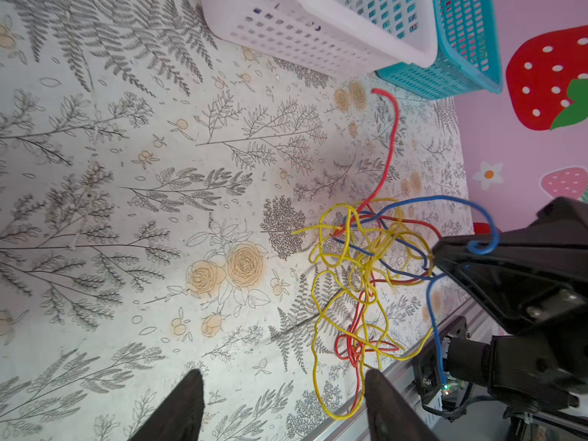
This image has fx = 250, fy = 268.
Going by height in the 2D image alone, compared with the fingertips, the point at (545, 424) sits lower.
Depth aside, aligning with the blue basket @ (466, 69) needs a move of 245 mm to the right and 124 mm up.
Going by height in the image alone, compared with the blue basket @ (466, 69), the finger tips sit lower.
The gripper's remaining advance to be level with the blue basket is 330 mm.
